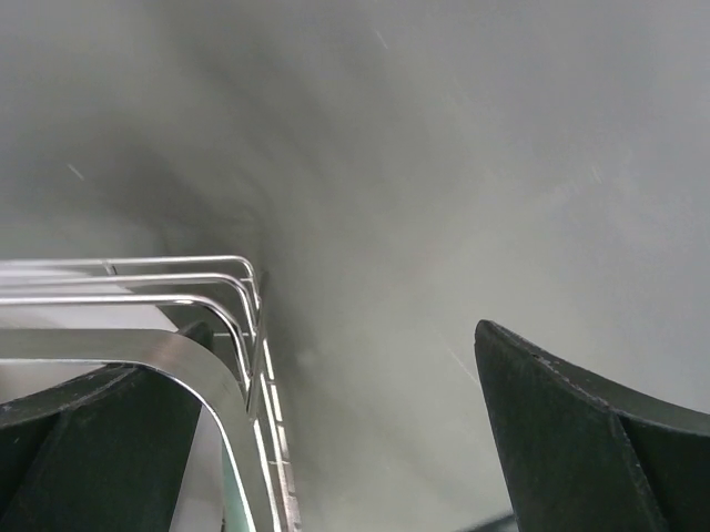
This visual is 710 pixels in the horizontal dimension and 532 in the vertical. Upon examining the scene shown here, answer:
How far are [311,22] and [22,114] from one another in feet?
0.430

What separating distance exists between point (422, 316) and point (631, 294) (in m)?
0.102

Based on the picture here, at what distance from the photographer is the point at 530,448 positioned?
0.341 feet

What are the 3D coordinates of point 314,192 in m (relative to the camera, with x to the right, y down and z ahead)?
(-0.018, -0.035, 0.195)

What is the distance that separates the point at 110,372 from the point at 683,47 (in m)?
0.215

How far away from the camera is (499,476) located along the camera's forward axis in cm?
27.7

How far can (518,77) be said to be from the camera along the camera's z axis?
0.552ft

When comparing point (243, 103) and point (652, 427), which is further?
point (243, 103)

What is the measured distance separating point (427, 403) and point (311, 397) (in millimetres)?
68

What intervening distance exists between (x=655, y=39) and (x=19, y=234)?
0.958ft

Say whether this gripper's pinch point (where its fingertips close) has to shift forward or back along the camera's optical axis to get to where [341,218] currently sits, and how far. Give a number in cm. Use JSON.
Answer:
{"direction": "forward", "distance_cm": 5.1}

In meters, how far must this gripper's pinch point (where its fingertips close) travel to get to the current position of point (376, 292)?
0.070

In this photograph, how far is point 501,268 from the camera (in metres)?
0.207

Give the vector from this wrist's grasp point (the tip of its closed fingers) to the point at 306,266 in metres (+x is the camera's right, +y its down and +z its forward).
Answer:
(-0.020, -0.022, 0.064)

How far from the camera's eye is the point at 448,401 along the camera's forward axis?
0.816ft

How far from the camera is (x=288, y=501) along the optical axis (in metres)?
0.302

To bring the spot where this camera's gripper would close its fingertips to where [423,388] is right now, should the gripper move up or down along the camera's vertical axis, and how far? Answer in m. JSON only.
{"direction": "down", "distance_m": 0.047}

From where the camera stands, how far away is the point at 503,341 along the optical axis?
0.407ft

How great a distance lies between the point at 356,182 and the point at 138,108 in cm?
9.8

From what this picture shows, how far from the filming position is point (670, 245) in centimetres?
19.6

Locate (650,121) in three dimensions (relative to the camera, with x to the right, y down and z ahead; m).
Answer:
(0.119, -0.060, 0.172)

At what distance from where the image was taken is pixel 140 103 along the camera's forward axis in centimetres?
18.1

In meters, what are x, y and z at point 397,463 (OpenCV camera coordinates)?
(0.027, 0.124, 0.277)

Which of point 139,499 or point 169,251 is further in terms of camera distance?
point 169,251

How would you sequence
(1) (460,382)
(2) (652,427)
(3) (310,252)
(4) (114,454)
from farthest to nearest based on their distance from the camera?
(1) (460,382) → (3) (310,252) → (4) (114,454) → (2) (652,427)

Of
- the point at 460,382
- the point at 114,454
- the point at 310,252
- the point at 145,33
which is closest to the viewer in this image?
the point at 114,454

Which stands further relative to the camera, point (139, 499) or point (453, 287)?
point (453, 287)
